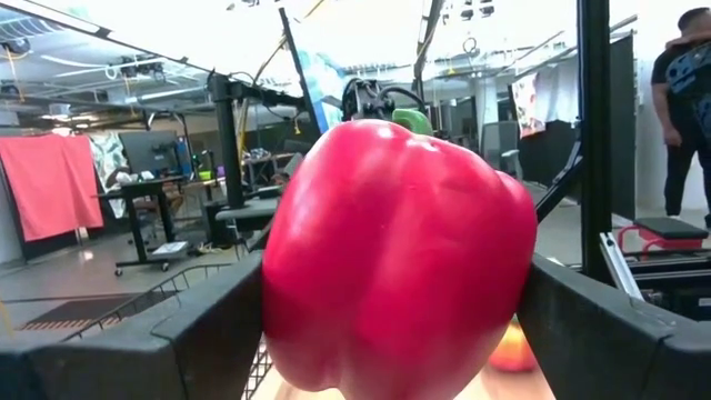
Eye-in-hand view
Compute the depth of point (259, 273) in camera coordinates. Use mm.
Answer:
94 millimeters.
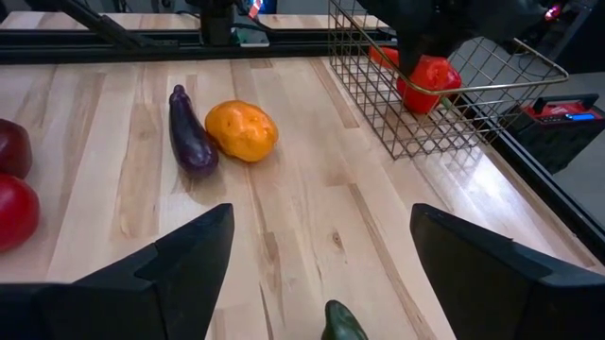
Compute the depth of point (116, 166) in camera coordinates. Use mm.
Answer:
346 millimeters.
